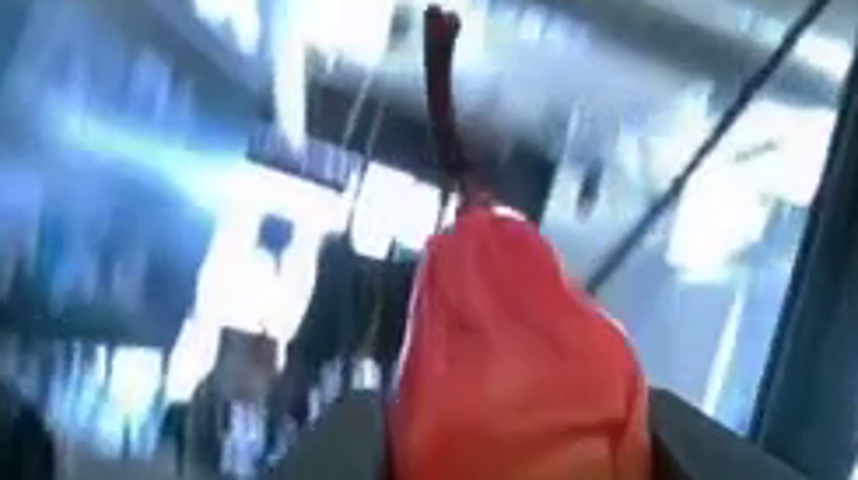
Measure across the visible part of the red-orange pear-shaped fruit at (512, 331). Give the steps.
True size ≈ 1.8 cm
Opposite edges: (407, 331), (625, 331)
Apparent size = 625 − 407 = 218 px
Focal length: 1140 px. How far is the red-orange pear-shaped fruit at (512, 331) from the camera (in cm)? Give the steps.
Depth = focal length × true size ÷ apparent size = 1140 × 1.8 ÷ 218 = 9.4 cm
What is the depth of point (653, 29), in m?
4.26
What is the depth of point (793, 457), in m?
0.44
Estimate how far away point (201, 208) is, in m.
1.37
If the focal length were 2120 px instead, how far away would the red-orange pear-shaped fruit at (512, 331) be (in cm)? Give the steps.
Depth = focal length × true size ÷ apparent size = 2120 × 1.8 ÷ 218 = 17.5 cm
